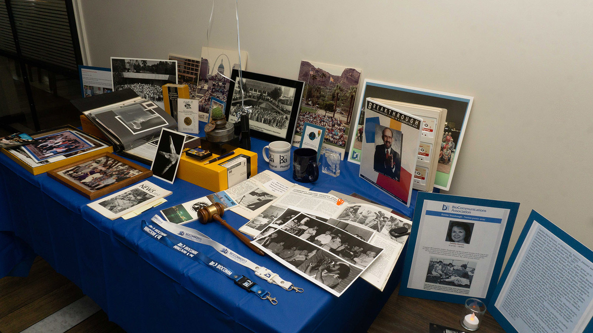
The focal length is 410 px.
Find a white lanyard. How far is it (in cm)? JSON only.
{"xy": [225, 252], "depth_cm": 106.9}
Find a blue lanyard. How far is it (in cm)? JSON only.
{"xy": [206, 261], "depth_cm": 103.3}
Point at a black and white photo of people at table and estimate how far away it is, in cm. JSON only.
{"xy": [311, 261], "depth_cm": 102.4}
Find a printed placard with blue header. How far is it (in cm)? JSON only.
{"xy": [456, 246], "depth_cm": 104.4}
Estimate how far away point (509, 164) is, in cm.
132.4
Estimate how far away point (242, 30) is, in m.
1.831
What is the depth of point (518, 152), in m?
1.297
